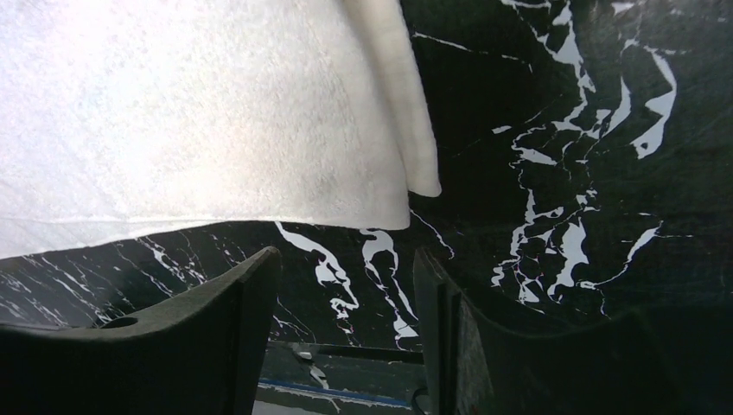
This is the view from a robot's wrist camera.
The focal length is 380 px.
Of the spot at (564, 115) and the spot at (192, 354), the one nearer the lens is the spot at (192, 354).
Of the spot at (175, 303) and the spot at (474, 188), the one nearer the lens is the spot at (175, 303).
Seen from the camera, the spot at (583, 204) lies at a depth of 14.0 centimetres.
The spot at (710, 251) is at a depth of 13.6 centimetres.
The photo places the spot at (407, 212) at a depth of 16.0 centimetres.
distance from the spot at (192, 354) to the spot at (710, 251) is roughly 17.2 centimetres
